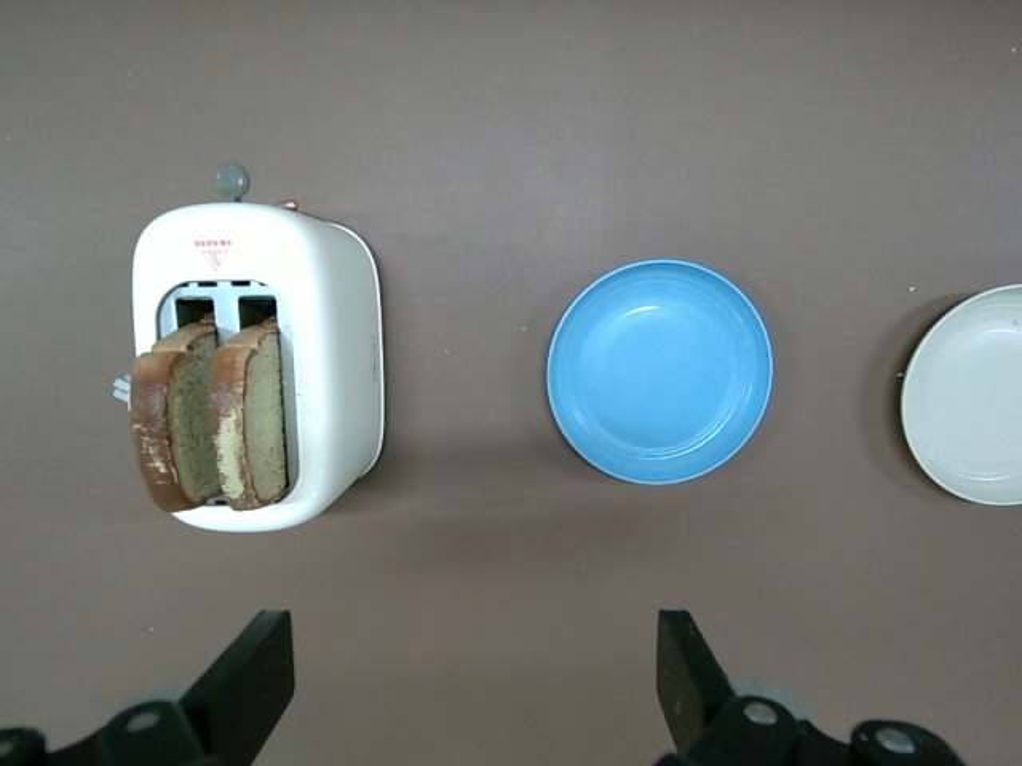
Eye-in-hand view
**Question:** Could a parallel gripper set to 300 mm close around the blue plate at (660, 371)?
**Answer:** yes

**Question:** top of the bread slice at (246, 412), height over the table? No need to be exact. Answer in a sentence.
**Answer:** Measured up from the table, the highest point of the bread slice at (246, 412) is at 234 mm.

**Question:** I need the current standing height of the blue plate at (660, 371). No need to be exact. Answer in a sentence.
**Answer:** As it sits, the blue plate at (660, 371) is 19 mm tall.

